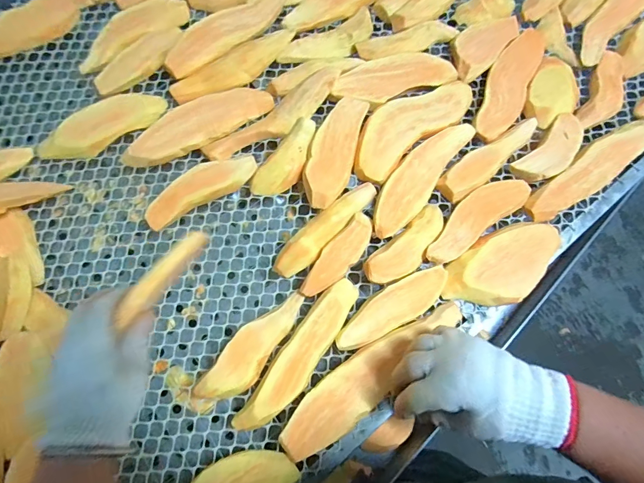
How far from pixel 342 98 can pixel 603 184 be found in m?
0.37

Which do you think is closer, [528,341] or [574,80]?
[574,80]

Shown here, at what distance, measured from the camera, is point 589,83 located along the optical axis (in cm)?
52.9

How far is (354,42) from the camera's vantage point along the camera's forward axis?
54.6cm

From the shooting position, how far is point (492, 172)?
20.16 inches

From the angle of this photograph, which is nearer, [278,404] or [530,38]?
[278,404]

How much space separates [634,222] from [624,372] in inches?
21.45

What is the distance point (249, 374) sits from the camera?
0.42m

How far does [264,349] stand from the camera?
0.43 metres

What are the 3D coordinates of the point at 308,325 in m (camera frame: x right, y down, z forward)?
(-0.016, 0.098, 0.428)

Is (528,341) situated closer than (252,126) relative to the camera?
No

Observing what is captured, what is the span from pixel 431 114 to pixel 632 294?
128.8 centimetres

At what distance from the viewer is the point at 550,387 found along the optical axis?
0.33 m

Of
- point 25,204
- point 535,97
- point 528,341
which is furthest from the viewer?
point 528,341

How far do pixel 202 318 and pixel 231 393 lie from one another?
0.10 metres

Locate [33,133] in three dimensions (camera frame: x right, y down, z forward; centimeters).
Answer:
(-40.7, -15.3, 51.2)

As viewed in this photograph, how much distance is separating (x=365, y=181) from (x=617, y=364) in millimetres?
1279

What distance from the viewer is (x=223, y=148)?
1.629 feet

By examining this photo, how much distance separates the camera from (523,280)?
1.483ft

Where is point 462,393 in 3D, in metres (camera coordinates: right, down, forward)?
(0.125, 0.135, 0.322)

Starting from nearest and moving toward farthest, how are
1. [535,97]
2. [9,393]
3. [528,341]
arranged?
[9,393] < [535,97] < [528,341]

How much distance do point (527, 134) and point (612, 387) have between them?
44.69 inches

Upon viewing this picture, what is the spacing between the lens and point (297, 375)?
412mm
